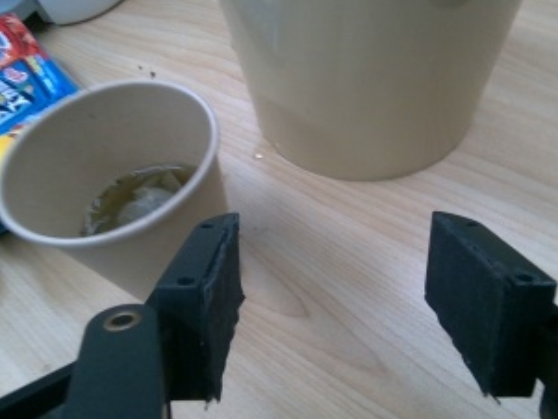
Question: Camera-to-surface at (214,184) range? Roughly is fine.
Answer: That's 14 centimeters.

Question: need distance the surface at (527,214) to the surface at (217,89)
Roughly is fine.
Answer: Close to 20 centimeters.

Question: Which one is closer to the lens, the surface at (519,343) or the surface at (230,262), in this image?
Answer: It's the surface at (519,343).

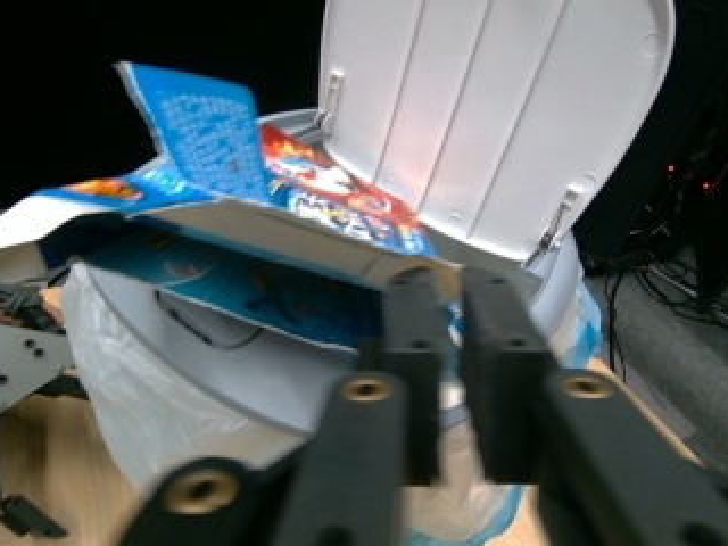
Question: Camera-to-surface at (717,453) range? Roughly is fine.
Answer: That's 127 centimeters.

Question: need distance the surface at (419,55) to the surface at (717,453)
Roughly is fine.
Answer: Close to 151 centimeters.

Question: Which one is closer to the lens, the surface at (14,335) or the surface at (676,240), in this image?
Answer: It's the surface at (14,335).

